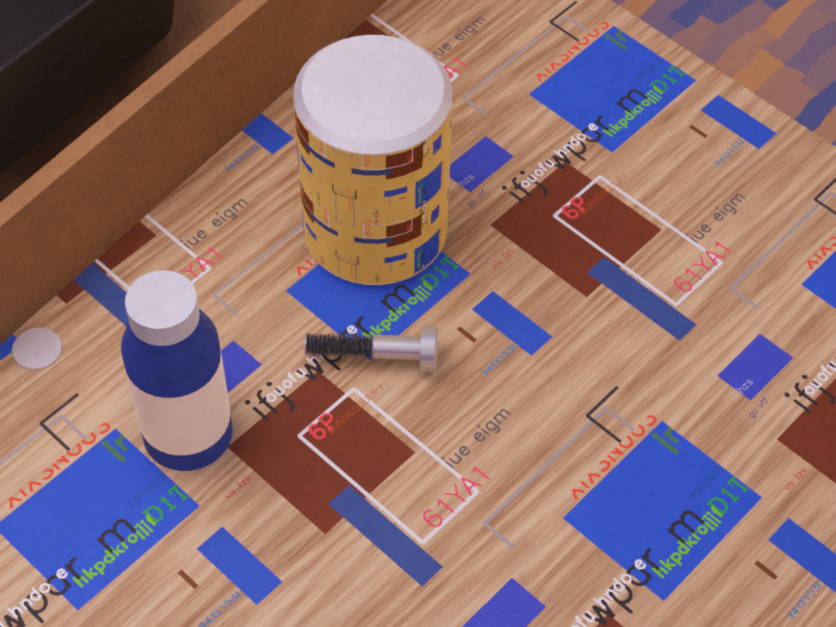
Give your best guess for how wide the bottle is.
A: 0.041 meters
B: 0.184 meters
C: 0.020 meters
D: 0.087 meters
A
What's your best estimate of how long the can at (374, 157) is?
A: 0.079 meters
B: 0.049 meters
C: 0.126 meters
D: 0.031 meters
C
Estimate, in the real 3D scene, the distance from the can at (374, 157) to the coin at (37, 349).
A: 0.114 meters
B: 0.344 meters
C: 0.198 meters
C
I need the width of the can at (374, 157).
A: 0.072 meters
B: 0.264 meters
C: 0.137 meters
A
